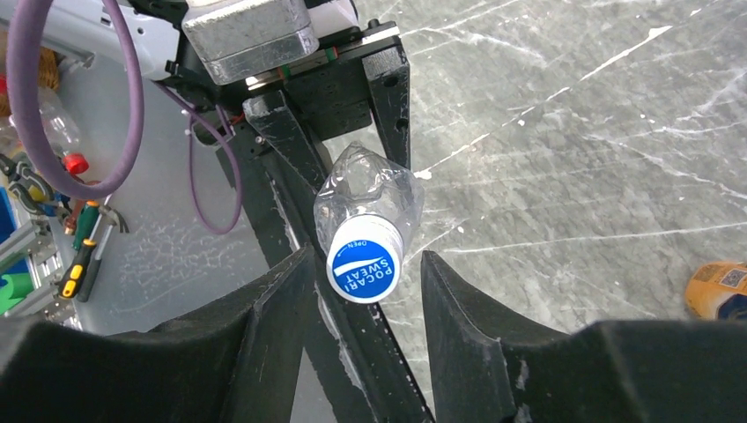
The white cap width? Answer: It's about 2.8 cm across.
Distance between the white cap near (366, 250) and the bottle near (372, 194) please Answer: I'd say 6.2 cm.
Please compare the white cap and the bottle near (372, 194) and say which is nearer to the camera. Answer: The nearer one is the white cap.
